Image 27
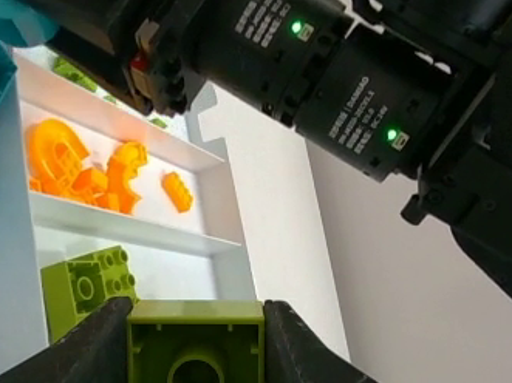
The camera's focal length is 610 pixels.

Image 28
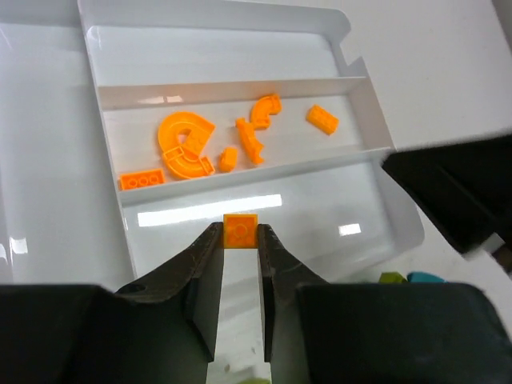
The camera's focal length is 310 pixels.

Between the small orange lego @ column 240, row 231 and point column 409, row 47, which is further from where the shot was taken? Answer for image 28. Point column 409, row 47.
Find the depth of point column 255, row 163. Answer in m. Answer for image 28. 0.276 meters.
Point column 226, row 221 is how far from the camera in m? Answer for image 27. 0.541 meters.
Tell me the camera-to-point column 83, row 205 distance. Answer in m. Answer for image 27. 0.343 meters.
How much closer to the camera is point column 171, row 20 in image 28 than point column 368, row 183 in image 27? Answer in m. 0.647 meters.
